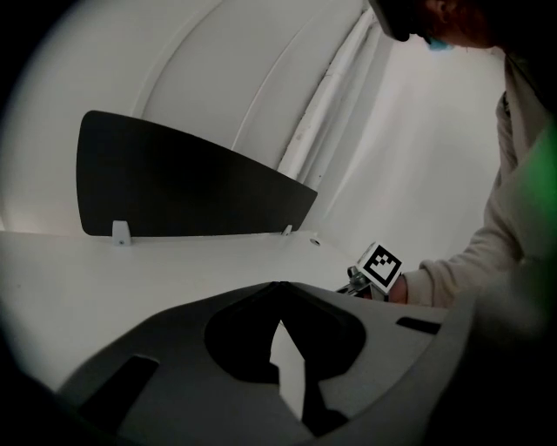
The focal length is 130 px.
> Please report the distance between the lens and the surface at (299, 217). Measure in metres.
The depth is 0.642 metres.
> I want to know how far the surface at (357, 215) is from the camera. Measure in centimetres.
It's roughly 75.0 centimetres from the lens.
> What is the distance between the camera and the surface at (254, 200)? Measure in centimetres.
39.7 centimetres, roughly.
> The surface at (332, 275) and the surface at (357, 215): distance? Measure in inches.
The distance is about 18.1 inches.
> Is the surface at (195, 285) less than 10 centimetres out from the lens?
No
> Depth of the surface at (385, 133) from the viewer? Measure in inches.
23.7 inches.
